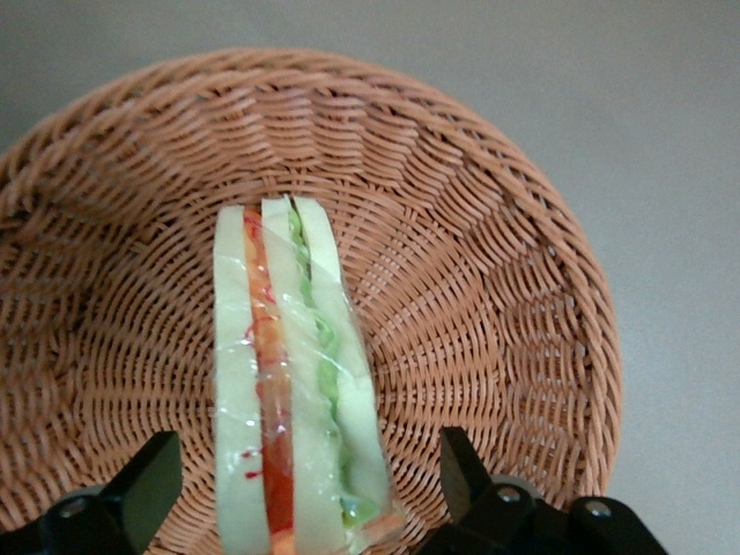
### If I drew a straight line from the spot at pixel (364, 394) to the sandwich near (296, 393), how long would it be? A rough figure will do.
I'd say 0.02 metres.

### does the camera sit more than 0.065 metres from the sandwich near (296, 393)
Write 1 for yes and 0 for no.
1

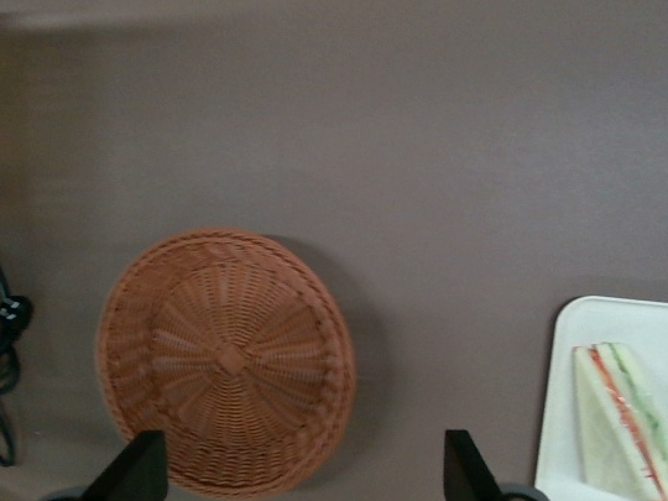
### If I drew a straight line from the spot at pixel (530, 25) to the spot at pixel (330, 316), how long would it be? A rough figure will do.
I'd say 0.35 metres.

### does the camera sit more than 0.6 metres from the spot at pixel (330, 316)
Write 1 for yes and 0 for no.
0

